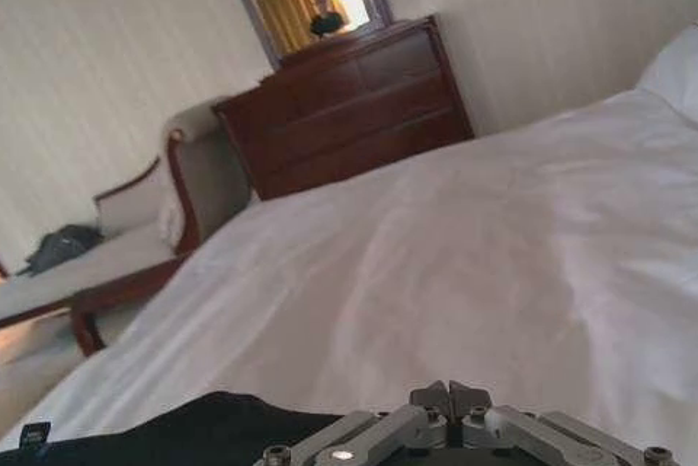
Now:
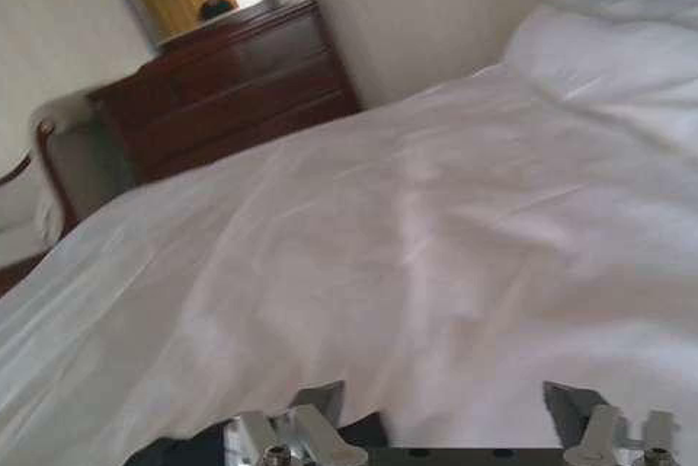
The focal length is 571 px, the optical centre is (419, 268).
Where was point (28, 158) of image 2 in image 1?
[156, 163]
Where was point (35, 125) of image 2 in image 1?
[167, 134]
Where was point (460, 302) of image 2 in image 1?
[658, 376]
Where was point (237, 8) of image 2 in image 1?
[351, 23]
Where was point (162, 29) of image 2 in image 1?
[281, 44]
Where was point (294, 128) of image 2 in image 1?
[402, 143]
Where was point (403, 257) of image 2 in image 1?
[575, 312]
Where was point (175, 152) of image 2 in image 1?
[287, 162]
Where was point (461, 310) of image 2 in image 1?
[662, 387]
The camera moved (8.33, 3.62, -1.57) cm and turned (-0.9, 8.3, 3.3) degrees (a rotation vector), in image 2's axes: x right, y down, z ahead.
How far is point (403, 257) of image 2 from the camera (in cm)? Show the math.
In image 1: (575, 312)
Lens distortion: small
Without the rotation = (575, 312) rotated by (0.9, -8.3, -3.3) degrees = (491, 295)
Parallax in x = 491 − 403 = 88 px
Pixels from centre = 491 − 419 = 72 px
Depth = (focal length × move right − pixels from centre × move ahead) / parallax = (571 × 8.33 − 72 × (-1.57)) / 88 = (4756.43 − (-113.04)) / 88 = 4869.47 / 88 = 55.3 cm
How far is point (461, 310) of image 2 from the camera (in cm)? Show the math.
In image 1: (662, 387)
Lens distortion: small
Without the rotation = (662, 387) rotated by (0.9, -8.3, -3.3) degrees = (575, 361)
Parallax in x = 575 − 461 = 114 px
Pixels from centre = 575 − 419 = 156 px
Depth = (focal length × move right − pixels from centre × move ahead) / parallax = (571 × 8.33 − 156 × (-1.57)) / 114 = (4756.43 − (-244.92)) / 114 = 5001.35 / 114 = 43.9 cm
